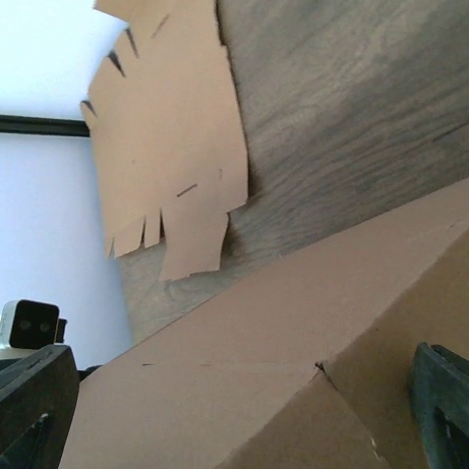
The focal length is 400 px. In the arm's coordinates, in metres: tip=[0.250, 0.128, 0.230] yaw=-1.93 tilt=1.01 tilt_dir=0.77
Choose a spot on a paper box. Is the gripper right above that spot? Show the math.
Paper box: at (341, 316)
Spot straight below the gripper: (284, 356)
Offset right in the image ≈ 0.000 m
Offset up in the image ≈ 0.006 m
Image right, in the arm's axes = (cos(yaw), sin(yaw)) = (cos(-1.93), sin(-1.93)) = (-0.352, -0.936)
Image up, in the arm's axes = (-sin(yaw), cos(yaw)) = (0.936, -0.352)
Move = offset right × image right + offset up × image up = 0.000 × (-0.352, -0.936) + 0.006 × (0.936, -0.352) = (0.006, -0.002) m
New position = tip + move = (0.250, 0.128) + (0.006, -0.002) = (0.256, 0.126) m
Distance to move = √(0.006² + (-0.002)²) = 0.006 m
Lined up (within 0.02 m)? 0.006 < 0.02, so yes
